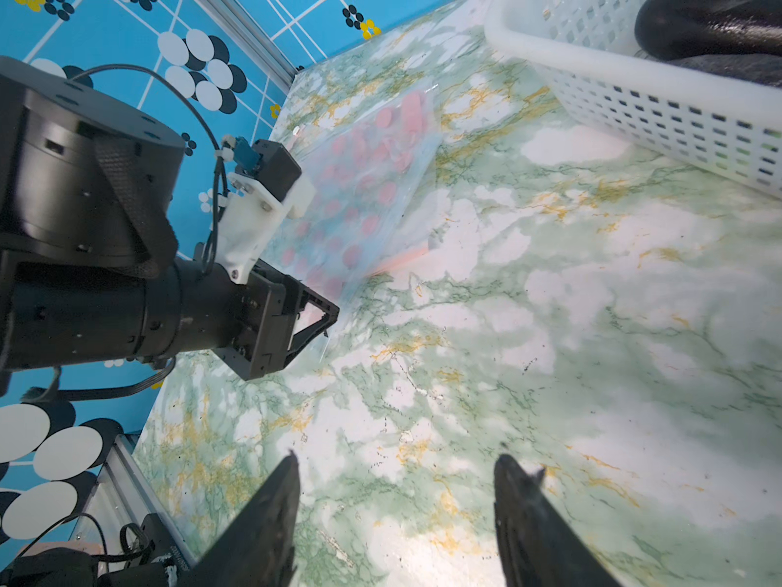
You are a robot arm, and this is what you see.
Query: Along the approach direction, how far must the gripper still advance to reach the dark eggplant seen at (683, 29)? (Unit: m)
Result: 0.208 metres or so.
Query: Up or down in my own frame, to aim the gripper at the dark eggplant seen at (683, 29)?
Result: The gripper should go up.
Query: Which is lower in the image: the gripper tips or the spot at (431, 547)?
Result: In the image, the spot at (431, 547) appears lower than the gripper tips.
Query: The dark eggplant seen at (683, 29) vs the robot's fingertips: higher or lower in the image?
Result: The dark eggplant seen at (683, 29) is higher in the image.
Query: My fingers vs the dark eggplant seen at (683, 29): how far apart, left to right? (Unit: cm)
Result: Estimate: 19.6 centimetres right.
